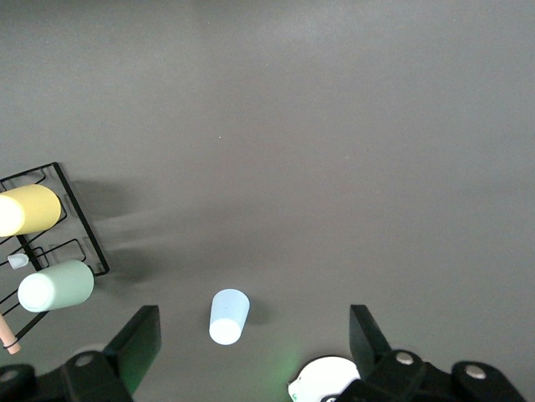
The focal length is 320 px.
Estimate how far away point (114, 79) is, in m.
0.52
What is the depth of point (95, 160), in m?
0.57
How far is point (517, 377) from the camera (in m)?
0.72
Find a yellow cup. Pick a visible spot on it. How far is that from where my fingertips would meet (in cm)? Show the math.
Where the fingertips would meet: at (248, 320), depth ~ 16.4 cm
Yellow cup: at (30, 208), depth ~ 45.6 cm
Forward = object depth - fingertip depth = 45.6 - 16.4 = 29.2 cm
Right of the fingertips ~ -33.0 cm
Down from the fingertips ~ -5.0 cm
Straight-line distance = sqrt(forward**2 + right**2 + down**2) = sqrt(29.2**2 + (-33.0)**2 + (-5.0)**2) = 44.3 cm
